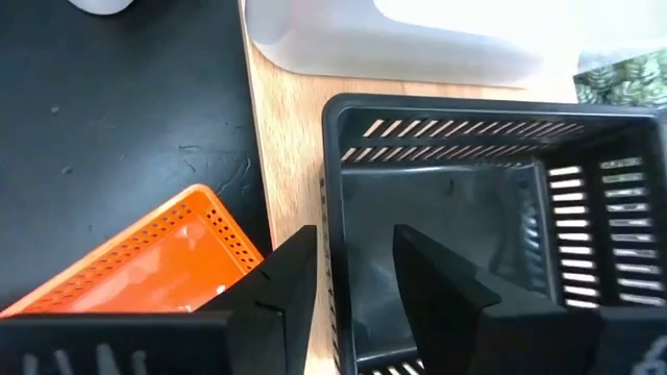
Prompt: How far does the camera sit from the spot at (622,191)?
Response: Maybe 17.2 cm.

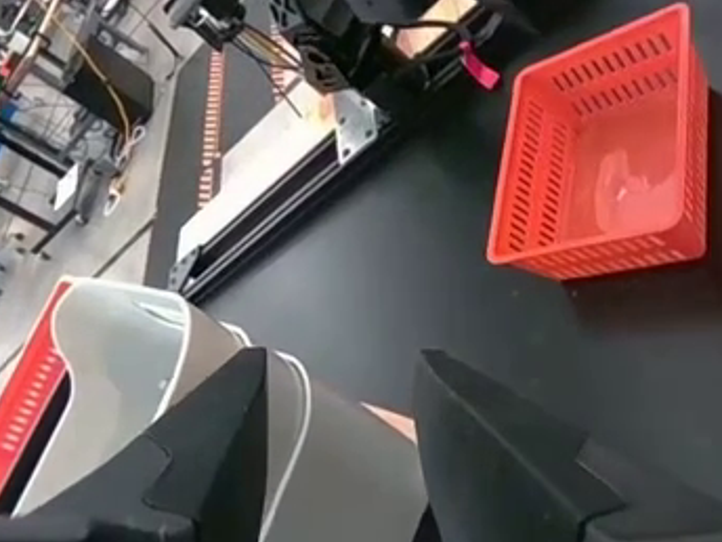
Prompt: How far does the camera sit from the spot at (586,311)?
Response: Maybe 42.2 cm.

